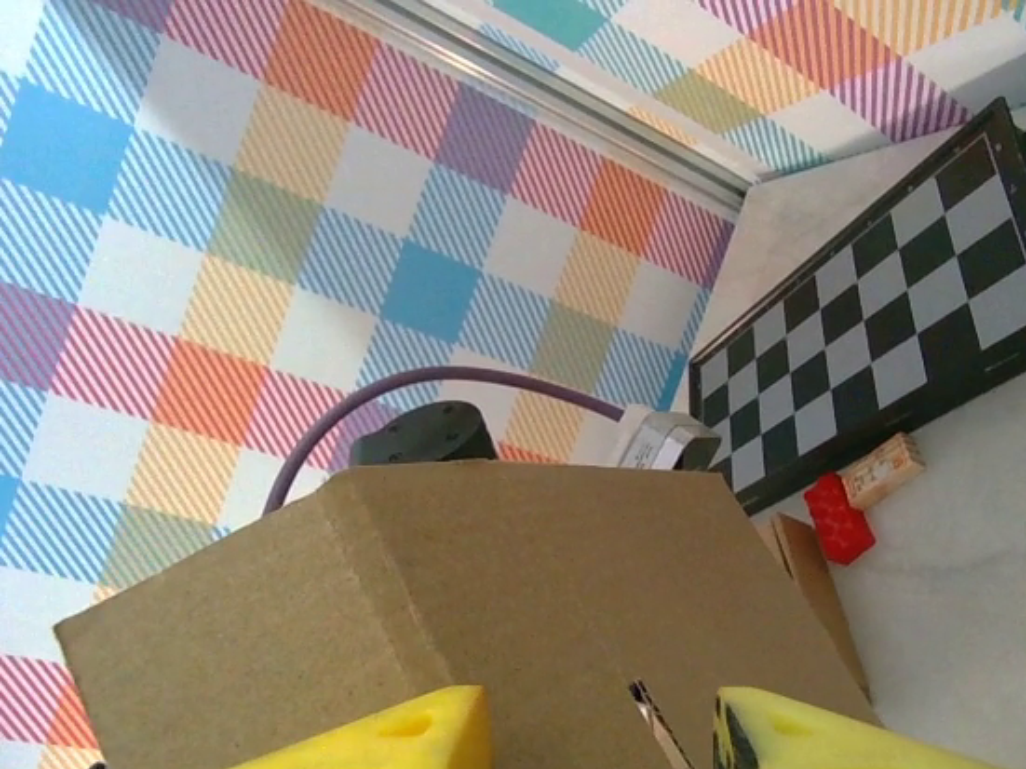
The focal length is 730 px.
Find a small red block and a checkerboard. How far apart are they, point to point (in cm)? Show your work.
Small red block: pixel (842, 529), depth ≈ 53.4 cm
Checkerboard: pixel (961, 280), depth ≈ 47.3 cm
Offset across the image ≈ 17.8 cm
Depth offset = 53.4 - 47.3 = 6.1 cm
Total distance = √(offset across the image² + depth offset²) = √(17.8² + 6.1²) = 18.8 cm
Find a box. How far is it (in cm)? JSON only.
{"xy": [254, 641], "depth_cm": 9.9}
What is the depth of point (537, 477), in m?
0.148
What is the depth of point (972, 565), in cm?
45.1
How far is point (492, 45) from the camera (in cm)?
74.7
